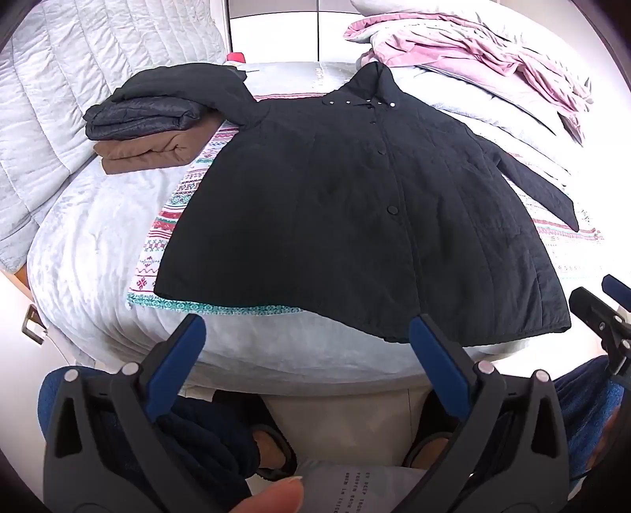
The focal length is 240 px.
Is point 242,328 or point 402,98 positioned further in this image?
point 402,98

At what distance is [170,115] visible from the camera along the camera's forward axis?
0.426 meters

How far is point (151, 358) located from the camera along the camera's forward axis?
70 millimetres

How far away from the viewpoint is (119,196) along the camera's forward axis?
0.426 meters

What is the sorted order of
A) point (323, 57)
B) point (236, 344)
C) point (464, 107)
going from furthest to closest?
1. point (323, 57)
2. point (464, 107)
3. point (236, 344)

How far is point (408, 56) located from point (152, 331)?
897 millimetres

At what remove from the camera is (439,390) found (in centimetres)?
7.5

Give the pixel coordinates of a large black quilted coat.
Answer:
(355, 208)

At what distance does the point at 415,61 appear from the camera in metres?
0.513

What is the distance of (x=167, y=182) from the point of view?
0.449m

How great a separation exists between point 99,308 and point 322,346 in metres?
0.345

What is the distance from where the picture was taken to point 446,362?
0.075 meters

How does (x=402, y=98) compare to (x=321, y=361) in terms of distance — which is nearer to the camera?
(x=321, y=361)

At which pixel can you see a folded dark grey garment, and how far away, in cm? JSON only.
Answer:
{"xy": [138, 118], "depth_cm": 40.4}

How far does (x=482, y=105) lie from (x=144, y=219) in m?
0.944

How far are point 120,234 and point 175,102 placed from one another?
0.321 m

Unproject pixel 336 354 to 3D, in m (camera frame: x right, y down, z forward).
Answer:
(0.034, 0.113, 0.250)

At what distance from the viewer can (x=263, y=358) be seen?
0.254 meters

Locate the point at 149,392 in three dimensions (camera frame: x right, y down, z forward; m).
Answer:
(-0.050, 0.045, 0.056)
